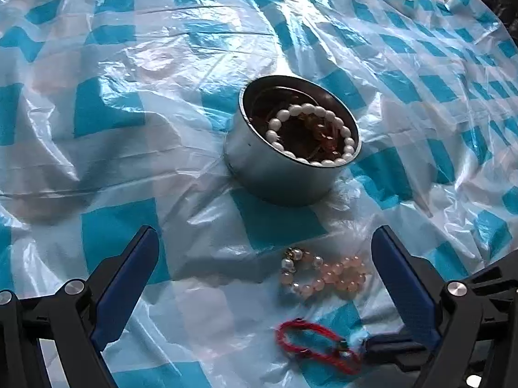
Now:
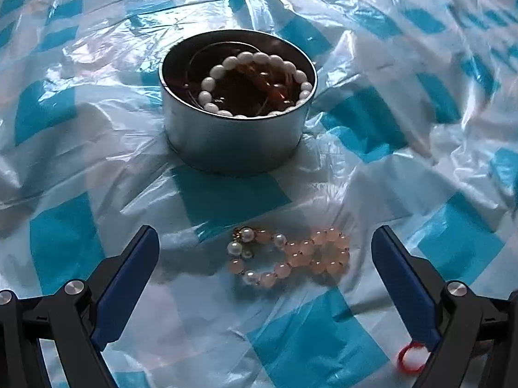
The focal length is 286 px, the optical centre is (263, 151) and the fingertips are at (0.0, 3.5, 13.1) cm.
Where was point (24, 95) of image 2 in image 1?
[83, 87]
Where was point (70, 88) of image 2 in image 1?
[134, 92]
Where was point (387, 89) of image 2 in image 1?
[405, 150]
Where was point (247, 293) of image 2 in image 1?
[288, 300]
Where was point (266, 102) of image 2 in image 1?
[318, 149]
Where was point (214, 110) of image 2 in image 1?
[281, 149]
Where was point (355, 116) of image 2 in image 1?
[378, 169]
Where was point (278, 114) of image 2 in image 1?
[332, 164]
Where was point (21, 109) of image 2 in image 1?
[80, 101]
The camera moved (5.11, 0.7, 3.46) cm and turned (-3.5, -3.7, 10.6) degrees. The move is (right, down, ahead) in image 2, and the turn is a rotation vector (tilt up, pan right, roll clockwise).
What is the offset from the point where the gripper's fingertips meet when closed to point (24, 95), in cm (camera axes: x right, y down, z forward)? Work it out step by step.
Same point in image 1: (83, 87)
Lens distortion: too large to triangulate
Depth ≈ 16.7 cm
Right of the camera ≈ -19.3 cm
Down from the camera ≈ -4.5 cm
Offset = (right, down, depth) − fingertips = (-19.3, -4.5, 16.7) − (0.0, 3.5, 13.1) = (-19.3, -8.0, 3.6) cm
Would closing now pinch that exact spot? no
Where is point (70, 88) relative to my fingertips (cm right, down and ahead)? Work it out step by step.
Same point in image 1: (134, 92)
Lens distortion: too large to triangulate
Depth ≈ 17.8 cm
Right of the camera ≈ -14.7 cm
Down from the camera ≈ -4.8 cm
Offset = (right, down, depth) − fingertips = (-14.7, -4.8, 17.8) − (0.0, 3.5, 13.1) = (-14.7, -8.3, 4.7) cm
Would closing now pinch that exact spot? no
